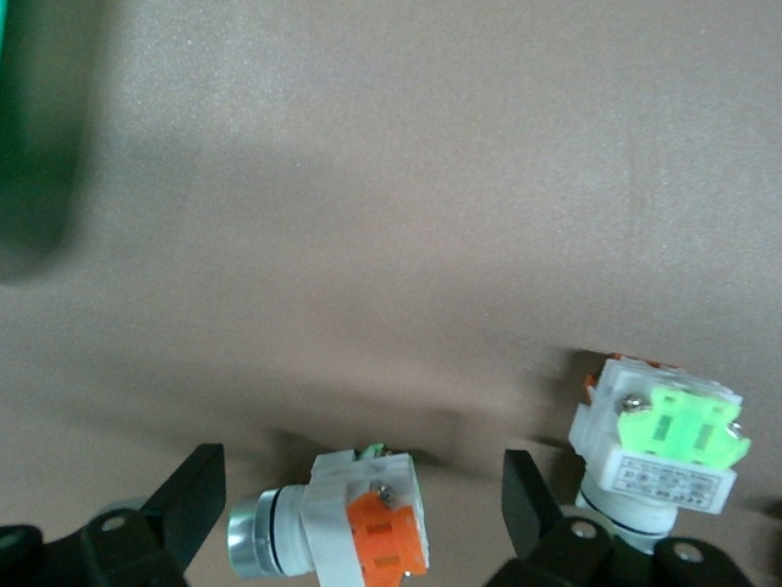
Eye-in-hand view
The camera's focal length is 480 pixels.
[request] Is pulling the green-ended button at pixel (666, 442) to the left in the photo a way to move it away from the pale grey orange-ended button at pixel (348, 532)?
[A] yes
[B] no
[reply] B
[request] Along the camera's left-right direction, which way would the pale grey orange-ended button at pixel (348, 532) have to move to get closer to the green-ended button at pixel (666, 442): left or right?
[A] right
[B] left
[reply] A
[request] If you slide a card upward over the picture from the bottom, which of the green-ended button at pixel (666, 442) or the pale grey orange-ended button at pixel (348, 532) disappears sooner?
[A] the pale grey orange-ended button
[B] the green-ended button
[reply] A
